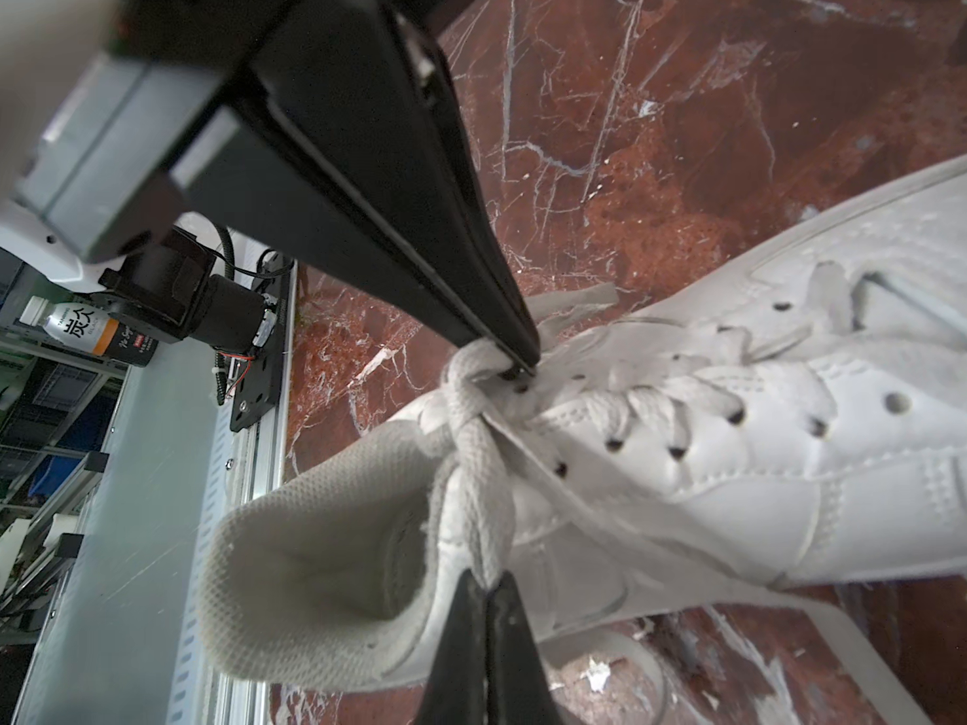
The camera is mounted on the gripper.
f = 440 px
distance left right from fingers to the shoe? right 0.071 m
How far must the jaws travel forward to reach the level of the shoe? ~0.005 m
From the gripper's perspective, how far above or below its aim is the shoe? up 0.039 m
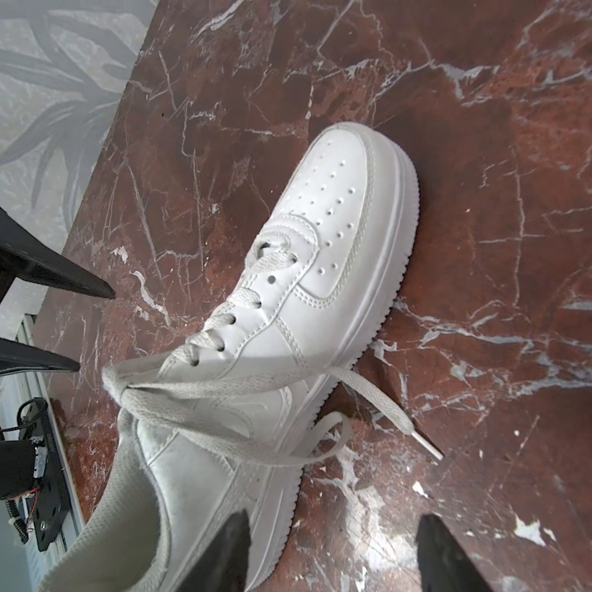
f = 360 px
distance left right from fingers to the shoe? left 0.046 m
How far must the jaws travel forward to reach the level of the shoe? ~0.064 m
